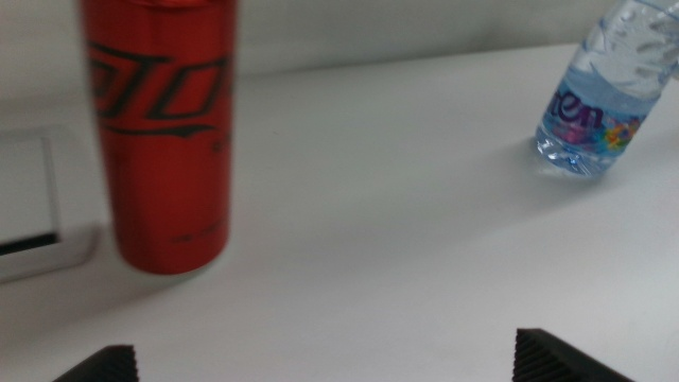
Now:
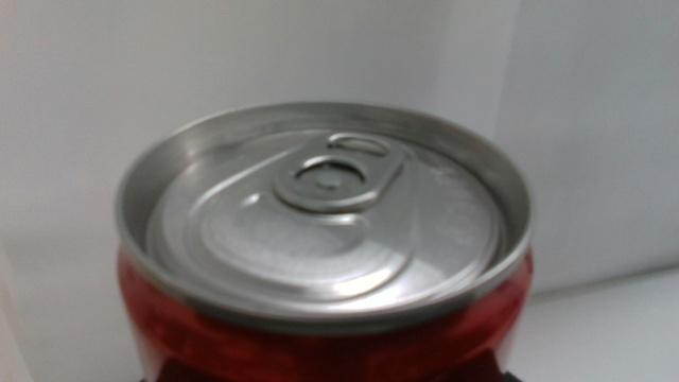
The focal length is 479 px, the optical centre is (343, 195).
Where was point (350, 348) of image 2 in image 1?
out of view
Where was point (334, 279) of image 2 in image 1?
out of view
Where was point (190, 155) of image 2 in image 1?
out of view
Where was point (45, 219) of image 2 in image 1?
out of view
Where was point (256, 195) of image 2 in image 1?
out of view
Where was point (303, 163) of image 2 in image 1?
out of view
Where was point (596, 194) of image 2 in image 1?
out of view
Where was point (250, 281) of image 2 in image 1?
out of view
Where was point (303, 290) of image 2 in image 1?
out of view
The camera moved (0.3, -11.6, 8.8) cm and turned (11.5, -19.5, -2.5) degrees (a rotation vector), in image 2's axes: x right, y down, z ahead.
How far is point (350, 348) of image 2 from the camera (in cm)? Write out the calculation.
Match in image 1: out of view, so can't triangulate
Estimated depth ≈ 14.5 cm
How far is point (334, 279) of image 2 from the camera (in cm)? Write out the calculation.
Match in image 1: out of view, so can't triangulate
Estimated depth ≈ 15.8 cm
